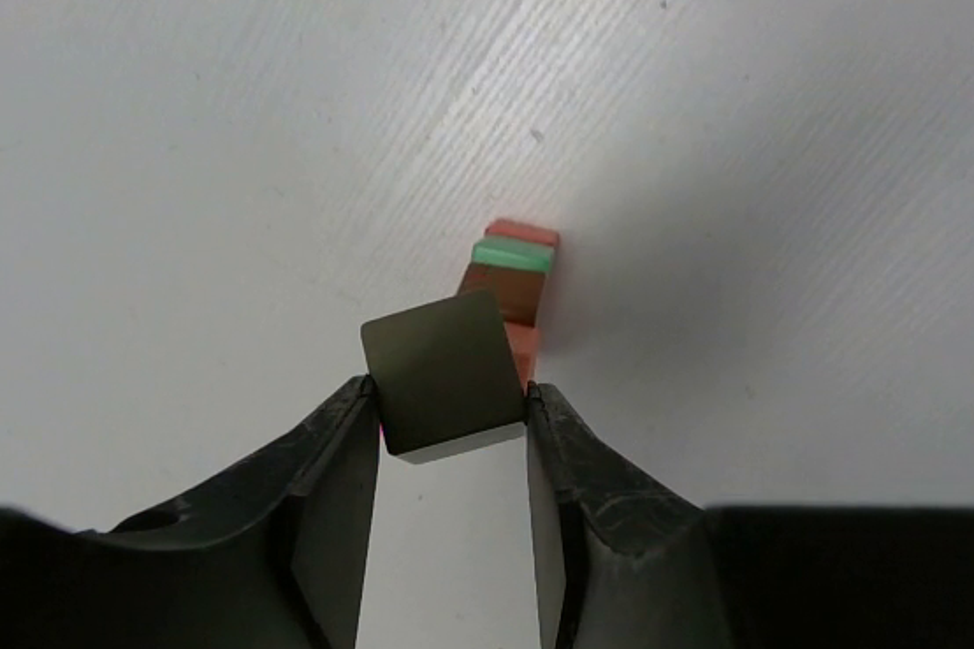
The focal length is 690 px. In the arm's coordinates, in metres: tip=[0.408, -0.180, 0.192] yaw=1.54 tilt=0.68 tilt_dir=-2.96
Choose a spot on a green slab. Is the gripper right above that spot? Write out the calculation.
Green slab: at (510, 252)
Going straight down, the gripper lands at: (454, 397)
Offset right in the picture ~ -0.004 m
Offset up in the picture ~ 0.015 m
Picture right, in the arm's axes = (cos(yaw), sin(yaw)) = (cos(1.54), sin(1.54)) = (0.031, 1.000)
Picture up, in the arm's axes = (-sin(yaw), cos(yaw)) = (-1.000, 0.031)
Move = offset right * picture right + offset up * picture up = -0.004 * (0.031, 1.000) + 0.015 * (-1.000, 0.031) = (-0.015, -0.004) m
New position = tip + move = (0.408, -0.180) + (-0.015, -0.004) = (0.393, -0.184) m
Length of the move = sqrt((-0.015)**2 + (-0.004)**2) = 0.016 m
Lined up (within 0.02 m)? 0.016 < 0.02, so yes
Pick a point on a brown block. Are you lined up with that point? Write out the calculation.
Brown block: at (517, 287)
Going straight down, the gripper lands at: (454, 397)
Offset right in the picture ~ 0.000 m
Offset up in the picture ~ 0.004 m
Picture right, in the arm's axes = (cos(yaw), sin(yaw)) = (cos(1.54), sin(1.54)) = (0.031, 1.000)
Picture up, in the arm's axes = (-sin(yaw), cos(yaw)) = (-1.000, 0.031)
Move = offset right * picture right + offset up * picture up = 0.000 * (0.031, 1.000) + 0.004 * (-1.000, 0.031) = (-0.004, 0.000) m
New position = tip + move = (0.408, -0.180) + (-0.004, 0.000) = (0.404, -0.180) m
Length of the move = sqrt((-0.004)**2 + 0.000**2) = 0.004 m
Lined up (within 0.02 m)? 0.004 < 0.02, so yes
